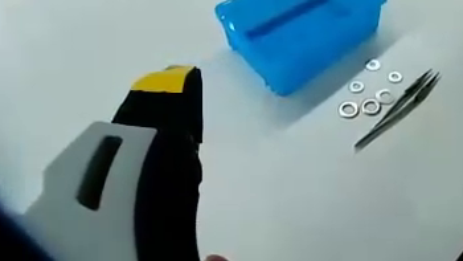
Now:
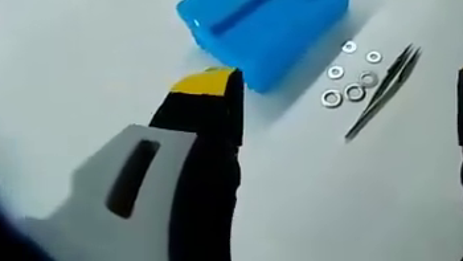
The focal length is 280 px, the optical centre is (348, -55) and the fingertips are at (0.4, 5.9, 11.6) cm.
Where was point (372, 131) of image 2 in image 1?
[385, 143]
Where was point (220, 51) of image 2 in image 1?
[251, 53]
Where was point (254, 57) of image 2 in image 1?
[282, 63]
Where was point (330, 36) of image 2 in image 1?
[356, 53]
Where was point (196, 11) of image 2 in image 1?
[232, 15]
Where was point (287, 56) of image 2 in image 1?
[313, 66]
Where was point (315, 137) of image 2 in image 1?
[328, 143]
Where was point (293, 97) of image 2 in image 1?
[312, 104]
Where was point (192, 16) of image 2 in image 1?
[228, 20]
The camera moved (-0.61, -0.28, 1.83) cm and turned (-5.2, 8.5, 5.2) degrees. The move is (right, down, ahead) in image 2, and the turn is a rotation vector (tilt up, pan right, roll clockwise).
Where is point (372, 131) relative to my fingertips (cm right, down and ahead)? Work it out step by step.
Same point in image 1: (385, 143)
Lens distortion: too large to triangulate
Depth by eye ≈ 19.3 cm
Right of the camera ≈ 2.0 cm
Down from the camera ≈ 15.3 cm
From the fingertips = (right, down, depth) − fingertips = (2.0, 15.3, 19.3) − (0.4, 5.9, 11.6) = (1.6, 9.4, 7.7) cm
Between the fingers? no
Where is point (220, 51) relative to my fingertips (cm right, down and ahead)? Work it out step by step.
Same point in image 1: (251, 53)
Lens distortion: too large to triangulate
Depth by eye ≈ 20.5 cm
Right of the camera ≈ -10.7 cm
Down from the camera ≈ 8.9 cm
From the fingertips = (right, down, depth) − fingertips = (-10.7, 8.9, 20.5) − (0.4, 5.9, 11.6) = (-11.1, 3.0, 8.9) cm
Between the fingers? no
